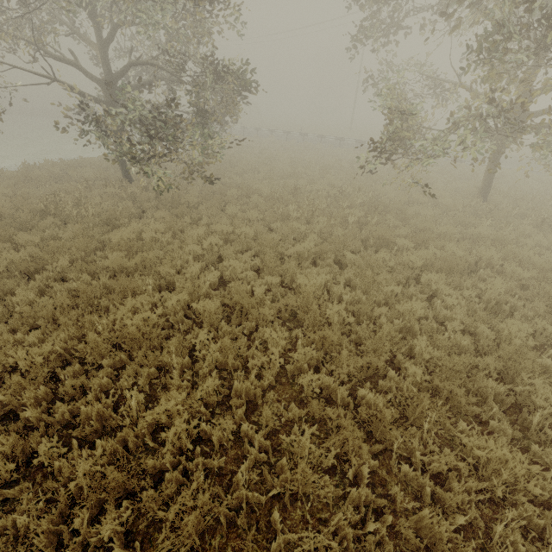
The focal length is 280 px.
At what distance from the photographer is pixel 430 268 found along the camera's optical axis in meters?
7.34

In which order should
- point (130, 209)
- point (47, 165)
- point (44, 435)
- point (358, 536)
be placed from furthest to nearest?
point (47, 165)
point (130, 209)
point (44, 435)
point (358, 536)

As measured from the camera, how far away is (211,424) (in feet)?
12.0

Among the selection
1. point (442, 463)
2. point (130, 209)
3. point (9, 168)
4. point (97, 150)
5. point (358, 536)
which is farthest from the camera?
point (97, 150)

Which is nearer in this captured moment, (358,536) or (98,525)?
(98,525)

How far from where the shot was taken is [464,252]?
7.85 m

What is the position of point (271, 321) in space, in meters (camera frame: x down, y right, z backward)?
(0.96, -0.10, -5.84)

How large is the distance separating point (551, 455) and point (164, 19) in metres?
12.4

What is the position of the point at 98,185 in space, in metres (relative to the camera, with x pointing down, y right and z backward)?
(-4.16, -8.17, -12.73)

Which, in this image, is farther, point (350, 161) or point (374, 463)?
point (350, 161)

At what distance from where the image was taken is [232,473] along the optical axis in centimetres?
346

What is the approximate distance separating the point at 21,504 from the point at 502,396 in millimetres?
6514

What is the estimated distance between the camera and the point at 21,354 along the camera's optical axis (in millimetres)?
4113

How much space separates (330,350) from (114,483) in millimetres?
3554

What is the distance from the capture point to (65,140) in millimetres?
29219

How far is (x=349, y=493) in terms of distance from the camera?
131 inches

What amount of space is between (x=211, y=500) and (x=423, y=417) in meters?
2.92

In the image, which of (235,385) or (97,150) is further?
(97,150)

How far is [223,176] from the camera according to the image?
14.5 m

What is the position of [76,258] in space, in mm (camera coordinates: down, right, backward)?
(-466, -5262, -7273)

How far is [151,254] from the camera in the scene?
678cm

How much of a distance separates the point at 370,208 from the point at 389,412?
9041 mm
